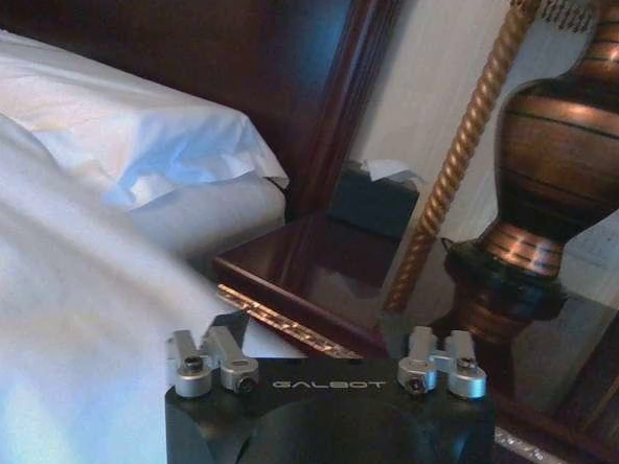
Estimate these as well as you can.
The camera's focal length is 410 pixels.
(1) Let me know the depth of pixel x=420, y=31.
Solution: about 834 mm
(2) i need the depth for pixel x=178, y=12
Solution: about 950 mm
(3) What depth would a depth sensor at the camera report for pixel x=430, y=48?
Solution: about 833 mm
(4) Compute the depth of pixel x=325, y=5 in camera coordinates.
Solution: about 809 mm
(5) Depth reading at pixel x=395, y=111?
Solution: about 890 mm
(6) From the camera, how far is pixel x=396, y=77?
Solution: about 872 mm
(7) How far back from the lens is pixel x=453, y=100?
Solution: about 839 mm
